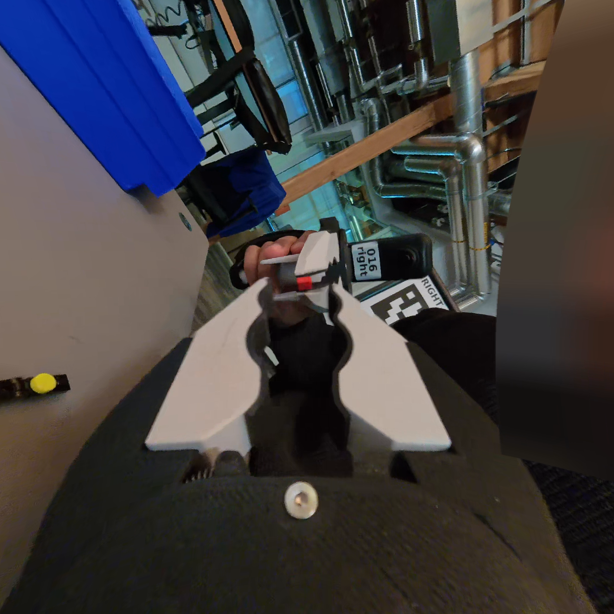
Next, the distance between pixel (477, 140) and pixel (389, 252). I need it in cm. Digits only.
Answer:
257.0
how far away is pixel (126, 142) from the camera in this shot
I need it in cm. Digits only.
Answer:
28.1
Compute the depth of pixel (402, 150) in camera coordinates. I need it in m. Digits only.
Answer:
2.951
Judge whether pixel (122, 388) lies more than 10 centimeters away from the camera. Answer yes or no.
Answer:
yes
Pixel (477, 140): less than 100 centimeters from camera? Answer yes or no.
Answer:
no
